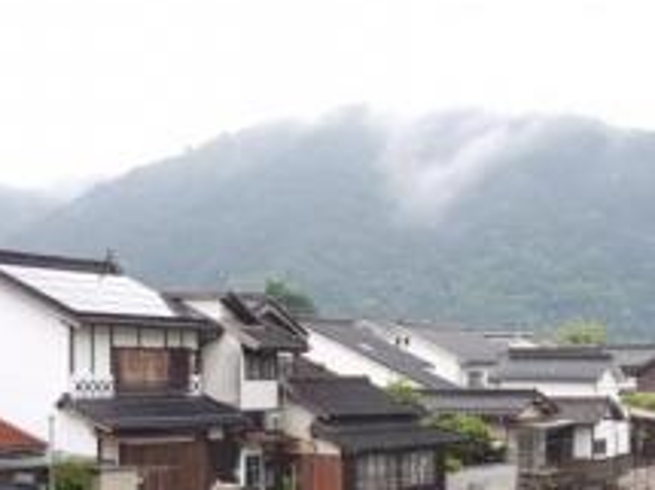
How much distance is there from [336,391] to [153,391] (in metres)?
7.20

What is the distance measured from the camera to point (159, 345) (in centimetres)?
3131

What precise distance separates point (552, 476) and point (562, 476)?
63 centimetres

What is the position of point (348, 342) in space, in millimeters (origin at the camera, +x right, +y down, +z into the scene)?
(928, 4186, 54854)

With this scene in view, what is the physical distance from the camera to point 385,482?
3522 cm

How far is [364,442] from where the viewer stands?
112 feet

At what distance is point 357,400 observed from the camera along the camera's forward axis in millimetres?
36687

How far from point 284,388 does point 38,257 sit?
7.53m

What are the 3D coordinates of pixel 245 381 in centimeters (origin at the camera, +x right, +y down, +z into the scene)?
(-212, 357, 3339)

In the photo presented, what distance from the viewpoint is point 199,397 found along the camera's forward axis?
3185 cm

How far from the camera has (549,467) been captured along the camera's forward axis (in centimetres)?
4566

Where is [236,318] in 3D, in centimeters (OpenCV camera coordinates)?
(-236, 193, 3369)

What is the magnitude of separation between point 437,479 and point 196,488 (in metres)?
10.1

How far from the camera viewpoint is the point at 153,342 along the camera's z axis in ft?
102

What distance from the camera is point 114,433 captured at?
27644mm

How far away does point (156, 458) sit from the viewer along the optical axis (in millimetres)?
28837
